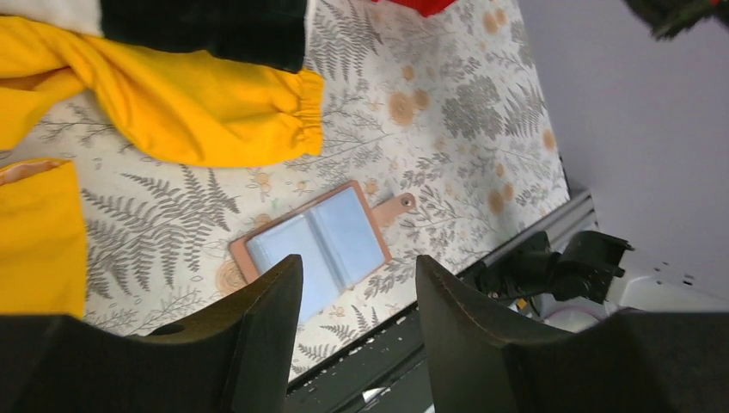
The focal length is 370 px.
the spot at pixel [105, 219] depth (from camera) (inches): 11.3
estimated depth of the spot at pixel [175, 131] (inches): 11.8
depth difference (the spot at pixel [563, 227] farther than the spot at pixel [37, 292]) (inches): 17.5
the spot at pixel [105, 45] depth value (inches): 10.2
